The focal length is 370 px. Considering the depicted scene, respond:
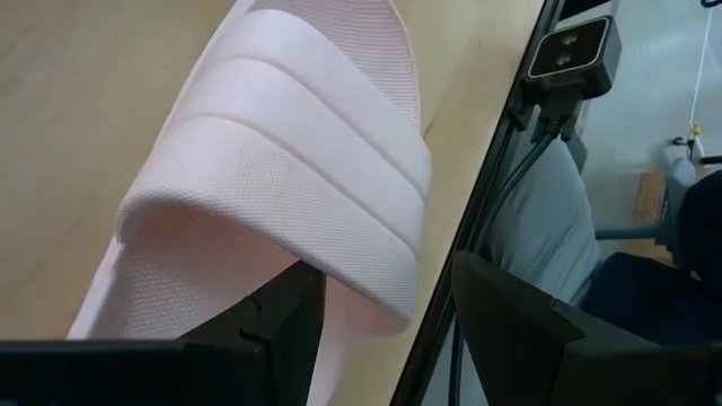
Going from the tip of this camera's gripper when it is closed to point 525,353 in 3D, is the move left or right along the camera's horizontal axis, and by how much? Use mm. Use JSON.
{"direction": "right", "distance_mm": 20}

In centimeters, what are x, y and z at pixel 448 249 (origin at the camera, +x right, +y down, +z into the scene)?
(5.1, 2.6, 22.0)

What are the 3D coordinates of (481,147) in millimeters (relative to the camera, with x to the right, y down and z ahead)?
(77, -39, 239)

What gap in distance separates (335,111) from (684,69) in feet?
14.896

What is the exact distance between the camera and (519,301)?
73 mm

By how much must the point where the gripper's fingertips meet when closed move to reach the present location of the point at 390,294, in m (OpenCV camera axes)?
(-0.002, 0.009, 0.005)

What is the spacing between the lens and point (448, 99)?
0.221 metres

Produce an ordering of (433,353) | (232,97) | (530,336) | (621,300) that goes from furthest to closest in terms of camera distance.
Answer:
1. (621,300)
2. (433,353)
3. (232,97)
4. (530,336)

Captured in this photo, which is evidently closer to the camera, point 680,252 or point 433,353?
point 433,353

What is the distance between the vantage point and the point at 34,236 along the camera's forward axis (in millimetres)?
112

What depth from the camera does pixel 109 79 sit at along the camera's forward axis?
4.87 inches

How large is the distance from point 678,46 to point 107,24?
4.456m

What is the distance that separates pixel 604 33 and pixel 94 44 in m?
0.266

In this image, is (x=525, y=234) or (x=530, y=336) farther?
(x=525, y=234)

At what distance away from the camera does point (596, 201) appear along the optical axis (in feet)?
7.533

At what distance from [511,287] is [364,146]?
0.211ft

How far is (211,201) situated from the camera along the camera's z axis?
0.269 ft

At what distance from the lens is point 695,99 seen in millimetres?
3462

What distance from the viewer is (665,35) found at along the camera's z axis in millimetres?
3036

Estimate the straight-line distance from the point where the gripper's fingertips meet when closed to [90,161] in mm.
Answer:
107

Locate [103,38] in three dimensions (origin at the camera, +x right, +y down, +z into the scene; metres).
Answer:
(-0.088, -0.057, 0.123)

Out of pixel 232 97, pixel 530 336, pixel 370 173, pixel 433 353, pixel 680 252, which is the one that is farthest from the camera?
pixel 680 252

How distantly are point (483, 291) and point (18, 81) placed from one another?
0.148 metres

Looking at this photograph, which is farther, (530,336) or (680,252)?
(680,252)

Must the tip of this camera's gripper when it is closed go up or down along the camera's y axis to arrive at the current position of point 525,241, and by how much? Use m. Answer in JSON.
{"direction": "down", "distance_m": 0.044}

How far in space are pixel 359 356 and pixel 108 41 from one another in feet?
0.549

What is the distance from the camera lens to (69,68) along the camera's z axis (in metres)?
0.118
